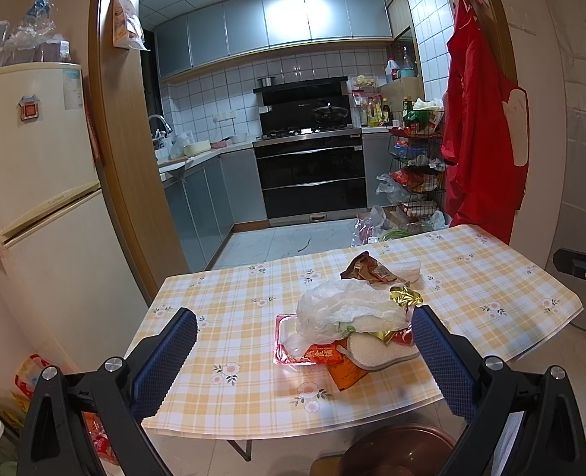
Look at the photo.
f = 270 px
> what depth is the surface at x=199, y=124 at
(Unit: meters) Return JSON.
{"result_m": 2.560}
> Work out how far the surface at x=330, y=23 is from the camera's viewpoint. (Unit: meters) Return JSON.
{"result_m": 1.773}
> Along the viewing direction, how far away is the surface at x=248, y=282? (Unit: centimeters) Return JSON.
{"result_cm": 79.3}
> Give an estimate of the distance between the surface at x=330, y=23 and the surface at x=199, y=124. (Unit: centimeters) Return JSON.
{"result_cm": 169.6}
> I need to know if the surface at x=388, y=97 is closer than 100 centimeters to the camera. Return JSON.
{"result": false}
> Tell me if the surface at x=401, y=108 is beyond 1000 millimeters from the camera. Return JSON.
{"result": true}
